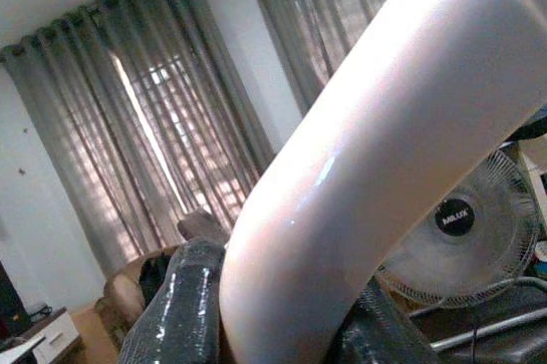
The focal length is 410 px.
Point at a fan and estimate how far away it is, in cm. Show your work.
Location: (457, 242)
Edges: (419, 300), (529, 187)
Size in pixels = √((529 - 419)² + (300 - 187)²) = 158 px
Actual size ≈ 38.9 cm
Distance = focal length · actual size / size in pixels = 410 · 38.9 / 158 = 100.9 cm
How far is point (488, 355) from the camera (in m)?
0.933
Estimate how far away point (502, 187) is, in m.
1.002
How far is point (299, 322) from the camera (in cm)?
6.3
